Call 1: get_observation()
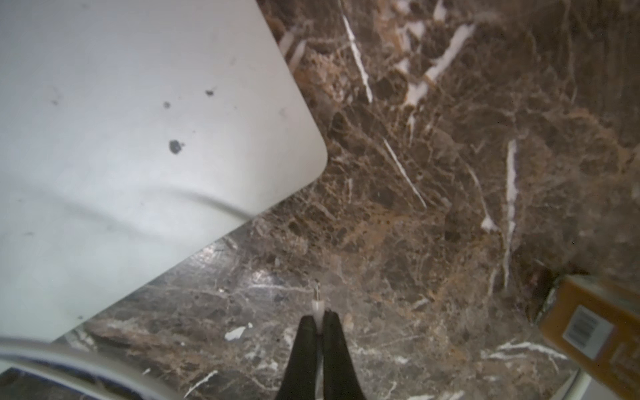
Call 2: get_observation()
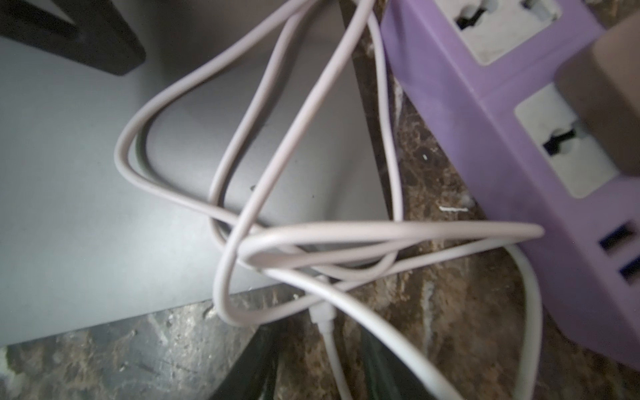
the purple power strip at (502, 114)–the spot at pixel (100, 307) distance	16 centimeters
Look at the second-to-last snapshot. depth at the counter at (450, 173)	11 centimeters
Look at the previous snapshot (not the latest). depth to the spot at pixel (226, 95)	7 centimeters
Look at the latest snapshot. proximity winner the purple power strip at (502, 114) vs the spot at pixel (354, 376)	the purple power strip at (502, 114)
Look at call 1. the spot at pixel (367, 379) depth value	14 centimeters
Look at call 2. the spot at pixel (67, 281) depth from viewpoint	9 centimeters
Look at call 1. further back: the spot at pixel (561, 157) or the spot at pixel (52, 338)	the spot at pixel (561, 157)
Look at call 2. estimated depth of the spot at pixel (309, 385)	10 centimeters
